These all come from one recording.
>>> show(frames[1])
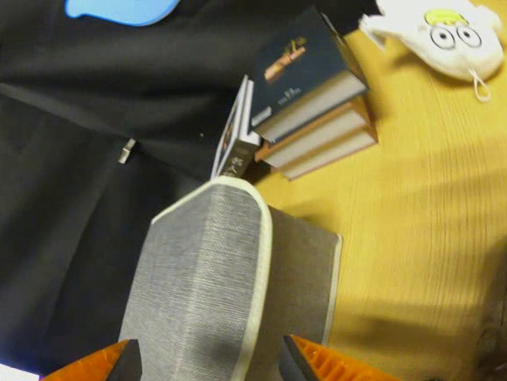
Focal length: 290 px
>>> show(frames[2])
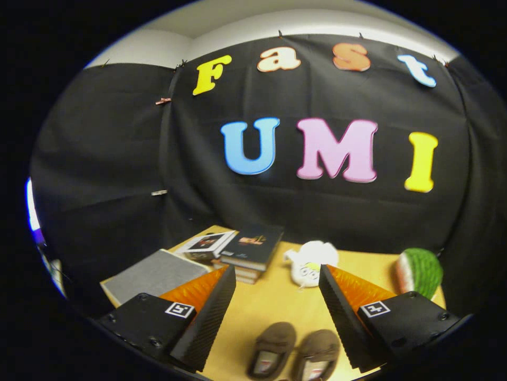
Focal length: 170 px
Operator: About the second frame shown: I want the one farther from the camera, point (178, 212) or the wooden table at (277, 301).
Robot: point (178, 212)
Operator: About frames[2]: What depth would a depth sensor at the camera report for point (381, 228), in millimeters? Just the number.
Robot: 639
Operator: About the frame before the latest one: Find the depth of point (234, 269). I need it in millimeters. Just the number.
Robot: 214
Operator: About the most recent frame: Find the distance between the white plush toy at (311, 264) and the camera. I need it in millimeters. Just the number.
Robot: 461
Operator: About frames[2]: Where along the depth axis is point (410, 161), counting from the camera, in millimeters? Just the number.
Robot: 517
